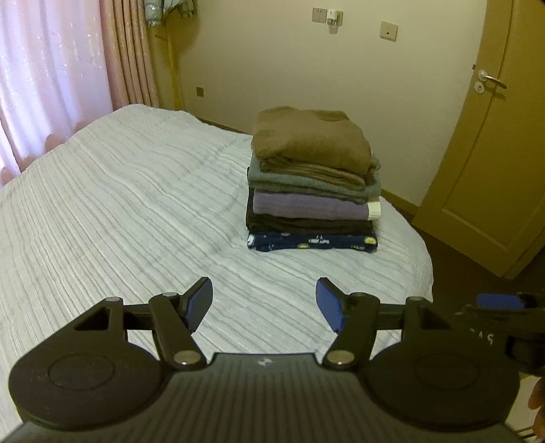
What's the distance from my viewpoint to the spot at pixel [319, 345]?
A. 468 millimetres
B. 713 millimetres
A. 468 millimetres
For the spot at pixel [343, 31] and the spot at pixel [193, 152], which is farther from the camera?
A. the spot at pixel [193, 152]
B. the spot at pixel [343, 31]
B. the spot at pixel [343, 31]
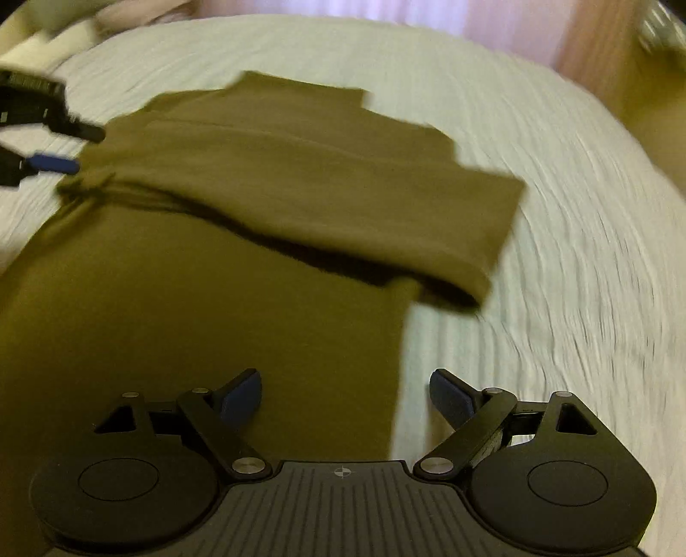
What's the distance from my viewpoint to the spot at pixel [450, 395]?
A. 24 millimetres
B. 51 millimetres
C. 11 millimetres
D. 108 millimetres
D. 108 millimetres
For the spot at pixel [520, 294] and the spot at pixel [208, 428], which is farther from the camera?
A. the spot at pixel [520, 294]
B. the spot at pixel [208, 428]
A. the spot at pixel [520, 294]
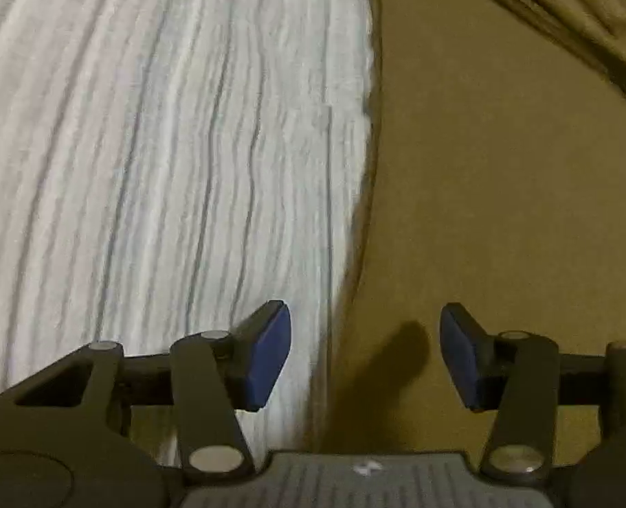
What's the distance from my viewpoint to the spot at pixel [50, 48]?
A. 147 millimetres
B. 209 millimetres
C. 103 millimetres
A. 147 millimetres
